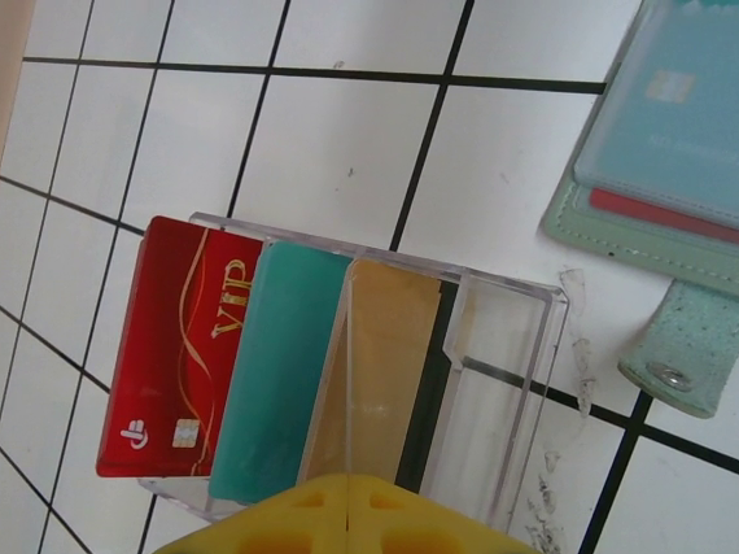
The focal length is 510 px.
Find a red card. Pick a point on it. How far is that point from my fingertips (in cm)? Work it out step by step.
Where the fingertips would meet: pixel (348, 501), depth ≈ 9.4 cm
Red card: pixel (192, 278), depth ≈ 17.8 cm
Forward = object depth - fingertip depth = 17.8 - 9.4 = 8.4 cm
Right of the fingertips ≈ -5.3 cm
Down from the fingertips ≈ -4.7 cm
Straight-line distance = √(forward² + right² + down²) = √(8.4² + (-5.3)² + (-4.7)²) = 11.0 cm
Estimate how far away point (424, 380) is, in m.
0.170
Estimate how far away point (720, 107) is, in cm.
13.8
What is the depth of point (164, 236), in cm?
17.1
